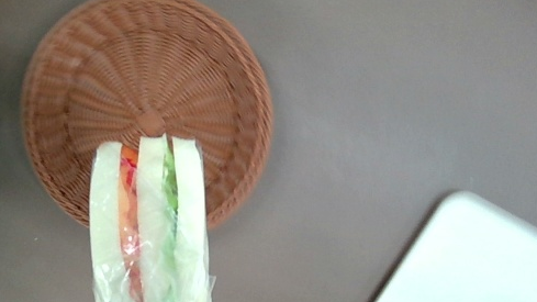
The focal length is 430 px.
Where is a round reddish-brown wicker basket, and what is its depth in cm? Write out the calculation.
Location: (138, 64)
Endpoints: (22, 105), (271, 109)
Apparent span = sqrt((271 - 22)^2 + (109 - 105)^2) = 249 px
Actual span ≈ 29.0 cm
Distance = focal length * actual span / apparent span = 430 * 29.0 / 249 = 50.1 cm
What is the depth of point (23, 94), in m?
0.49
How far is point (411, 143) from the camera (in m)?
0.56
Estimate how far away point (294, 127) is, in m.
0.55
